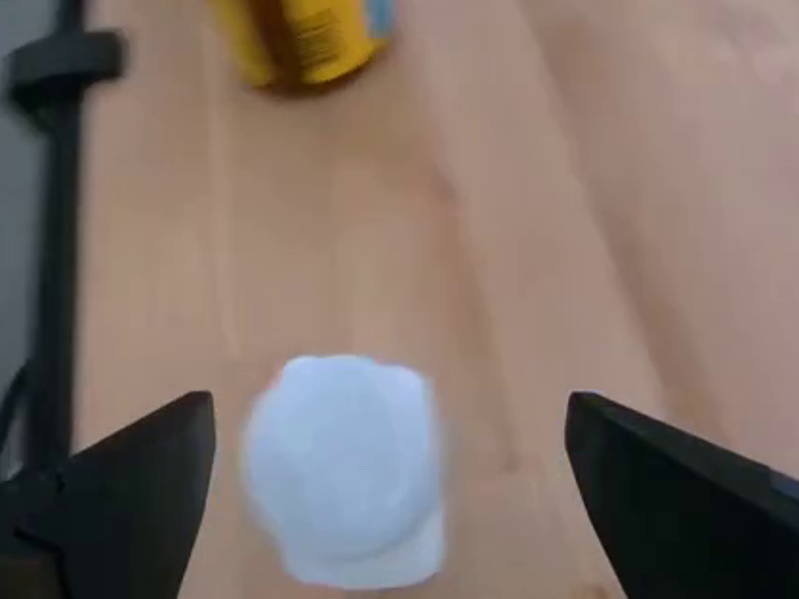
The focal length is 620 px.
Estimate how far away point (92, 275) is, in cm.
24.7
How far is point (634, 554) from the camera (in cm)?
8.7
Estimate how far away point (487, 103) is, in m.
0.245
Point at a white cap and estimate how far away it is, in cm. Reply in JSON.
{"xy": [344, 468], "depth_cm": 11.8}
